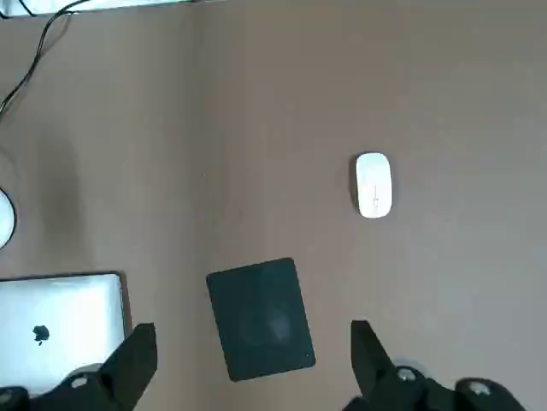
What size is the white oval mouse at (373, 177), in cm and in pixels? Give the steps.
Actual size ≈ 11.2 cm
Endpoints: (372, 152), (376, 217)
Size in pixels = √((376 − 372)² + (217 − 152)²) = 65 px
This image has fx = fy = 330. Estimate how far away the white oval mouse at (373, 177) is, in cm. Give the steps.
Distance from the camera = focal length × actual size / size in pixels = 330 × 11.2 / 65 = 56.9 cm
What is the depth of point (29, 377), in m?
0.616
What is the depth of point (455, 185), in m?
0.585
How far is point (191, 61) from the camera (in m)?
0.585
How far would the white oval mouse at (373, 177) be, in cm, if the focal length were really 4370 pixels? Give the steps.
Distance from the camera = focal length × actual size / size in pixels = 4370 × 11.2 / 65 = 753.0 cm
